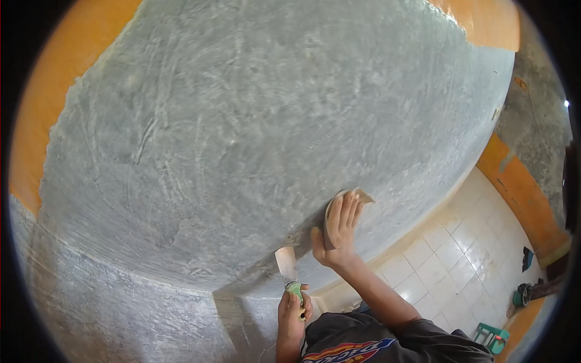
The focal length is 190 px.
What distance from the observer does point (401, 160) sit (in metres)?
0.294

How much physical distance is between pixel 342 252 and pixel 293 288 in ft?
0.392

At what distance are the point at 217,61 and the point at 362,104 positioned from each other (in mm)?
142

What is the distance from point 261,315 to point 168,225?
52.6 cm

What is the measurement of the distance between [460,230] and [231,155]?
2791mm

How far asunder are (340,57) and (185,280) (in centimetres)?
41.2

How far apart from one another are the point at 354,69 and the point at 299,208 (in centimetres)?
19.0

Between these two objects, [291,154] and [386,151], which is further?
[386,151]

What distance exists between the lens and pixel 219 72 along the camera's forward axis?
0.098 metres

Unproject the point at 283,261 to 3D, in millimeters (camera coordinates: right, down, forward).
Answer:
(-19, 140, 334)

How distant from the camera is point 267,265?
38.1cm

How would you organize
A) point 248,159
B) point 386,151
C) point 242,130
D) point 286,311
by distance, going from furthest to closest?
point 286,311 → point 386,151 → point 248,159 → point 242,130

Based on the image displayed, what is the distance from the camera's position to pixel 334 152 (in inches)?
8.09

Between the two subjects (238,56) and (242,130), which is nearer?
(238,56)

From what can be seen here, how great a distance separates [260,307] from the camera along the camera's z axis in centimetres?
55.4

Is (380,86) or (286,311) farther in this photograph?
(286,311)

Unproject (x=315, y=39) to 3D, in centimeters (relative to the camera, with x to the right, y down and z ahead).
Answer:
(1.6, -10.8, 10.3)

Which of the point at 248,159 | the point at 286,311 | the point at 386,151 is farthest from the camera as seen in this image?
the point at 286,311

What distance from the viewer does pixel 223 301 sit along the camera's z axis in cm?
39.4

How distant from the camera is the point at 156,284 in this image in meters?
0.238

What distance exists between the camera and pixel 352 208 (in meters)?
0.306

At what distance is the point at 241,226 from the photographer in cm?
23.4

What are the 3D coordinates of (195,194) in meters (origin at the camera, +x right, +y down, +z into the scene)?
(-0.096, 0.007, 0.164)
